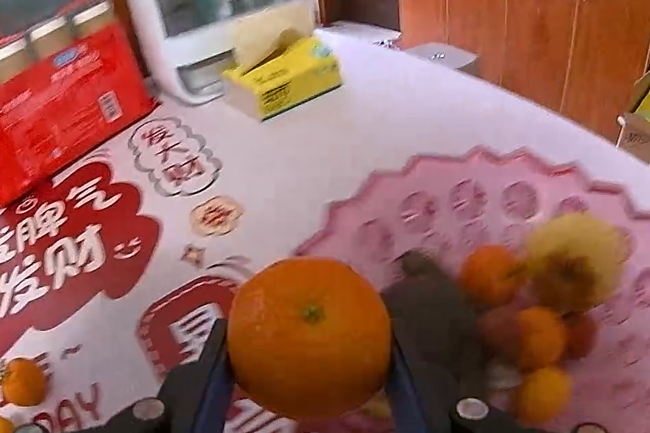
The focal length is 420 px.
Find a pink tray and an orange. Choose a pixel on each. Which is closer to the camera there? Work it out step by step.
Pink tray: pixel (649, 380), depth ≈ 17.3 cm
Orange: pixel (308, 328), depth ≈ 9.3 cm
Compare the depths: 9.3 < 17.3
Answer: orange
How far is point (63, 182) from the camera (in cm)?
48.5
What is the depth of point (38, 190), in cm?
48.4
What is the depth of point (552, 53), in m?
1.476
